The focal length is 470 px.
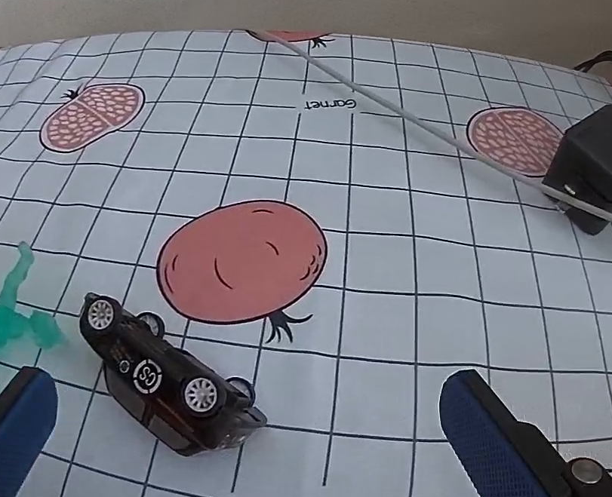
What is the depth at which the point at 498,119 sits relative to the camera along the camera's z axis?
0.255 metres

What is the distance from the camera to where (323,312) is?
17.7cm

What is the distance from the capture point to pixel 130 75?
280 millimetres

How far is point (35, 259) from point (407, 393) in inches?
6.71

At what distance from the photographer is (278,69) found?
0.280 meters

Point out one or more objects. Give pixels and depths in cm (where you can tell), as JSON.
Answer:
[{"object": "grey cord", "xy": [399, 111]}, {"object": "black plug box", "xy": [603, 171], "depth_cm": 18.1}]

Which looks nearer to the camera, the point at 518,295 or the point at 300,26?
the point at 518,295

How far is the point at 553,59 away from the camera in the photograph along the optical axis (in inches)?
14.02

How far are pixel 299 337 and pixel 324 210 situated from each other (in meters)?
0.064

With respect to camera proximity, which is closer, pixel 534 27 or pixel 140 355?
pixel 140 355

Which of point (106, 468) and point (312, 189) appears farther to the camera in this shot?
point (312, 189)

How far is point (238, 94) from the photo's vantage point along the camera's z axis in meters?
0.262

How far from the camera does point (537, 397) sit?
15.6cm

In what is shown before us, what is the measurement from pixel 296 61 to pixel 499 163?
14.8 centimetres

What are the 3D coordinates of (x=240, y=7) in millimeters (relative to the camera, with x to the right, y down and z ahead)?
(-52, -207, 359)

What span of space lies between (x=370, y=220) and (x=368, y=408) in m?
0.085

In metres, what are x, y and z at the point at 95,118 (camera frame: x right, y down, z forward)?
(-0.124, -0.078, 0.248)

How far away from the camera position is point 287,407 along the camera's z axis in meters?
0.154
